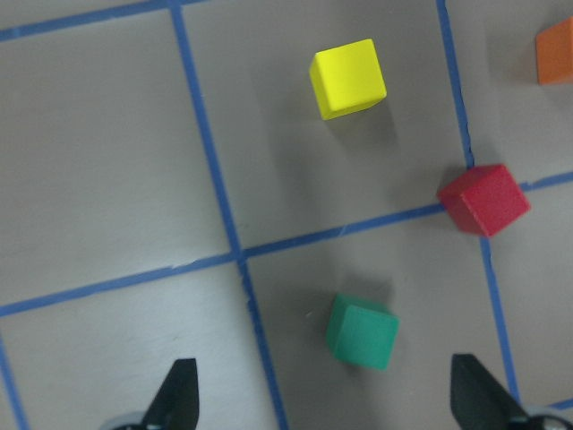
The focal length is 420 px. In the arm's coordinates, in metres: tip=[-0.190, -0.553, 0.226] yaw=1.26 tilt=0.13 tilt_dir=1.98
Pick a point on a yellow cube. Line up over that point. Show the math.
Yellow cube: at (346, 80)
Going straight down, the gripper lands at: (280, 269)
Gap right in the picture ≈ 0.056 m
Gap up in the picture ≈ 0.164 m
Picture right, in the arm's axes = (cos(yaw), sin(yaw)) = (cos(1.26), sin(1.26)) = (0.306, 0.952)
Picture up, in the arm's axes = (-sin(yaw), cos(yaw)) = (-0.952, 0.306)
Move = gap right * picture right + gap up * picture up = 0.056 * (0.306, 0.952) + 0.164 * (-0.952, 0.306) = (-0.139, 0.103) m
Target = tip + move = (-0.190, -0.553) + (-0.139, 0.103) = (-0.329, -0.450) m
Length of the move = sqrt((-0.139)^2 + 0.103^2) = 0.173 m
Lined up before moving (within 0.02 m)? 0.173 >= 0.02, so no
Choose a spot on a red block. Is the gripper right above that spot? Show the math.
Red block: at (484, 201)
Going straight down, the gripper lands at: (280, 269)
Gap right in the picture ≈ 0.177 m
Gap up in the picture ≈ 0.062 m
Picture right, in the arm's axes = (cos(yaw), sin(yaw)) = (cos(1.26), sin(1.26)) = (0.306, 0.952)
Picture up, in the arm's axes = (-sin(yaw), cos(yaw)) = (-0.952, 0.306)
Move = gap right * picture right + gap up * picture up = 0.177 * (0.306, 0.952) + 0.062 * (-0.952, 0.306) = (-0.005, 0.187) m
Target = tip + move = (-0.190, -0.553) + (-0.005, 0.187) = (-0.195, -0.366) m
Length of the move = sqrt((-0.005)^2 + 0.187^2) = 0.187 m
Lined up (within 0.02 m)? 0.187 >= 0.02, so no
